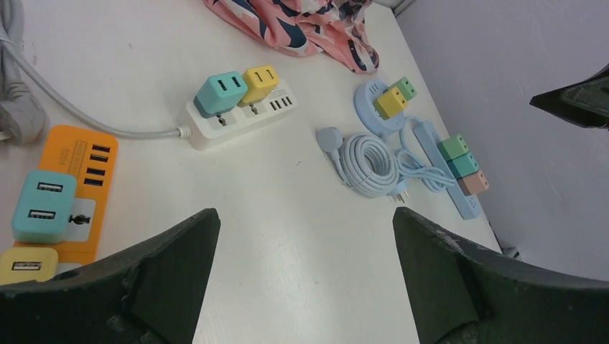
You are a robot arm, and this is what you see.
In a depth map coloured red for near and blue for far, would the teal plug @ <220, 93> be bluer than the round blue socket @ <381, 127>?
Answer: no
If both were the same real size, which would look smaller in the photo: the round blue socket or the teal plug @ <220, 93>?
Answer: the round blue socket
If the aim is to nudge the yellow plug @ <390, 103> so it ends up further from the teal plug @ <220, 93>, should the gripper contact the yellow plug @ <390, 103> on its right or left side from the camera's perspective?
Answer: left
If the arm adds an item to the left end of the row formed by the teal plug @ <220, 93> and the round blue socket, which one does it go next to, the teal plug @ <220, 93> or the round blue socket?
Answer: the teal plug
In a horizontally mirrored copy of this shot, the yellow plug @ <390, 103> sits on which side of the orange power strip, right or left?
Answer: left
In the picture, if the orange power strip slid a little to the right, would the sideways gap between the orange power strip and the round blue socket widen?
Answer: no
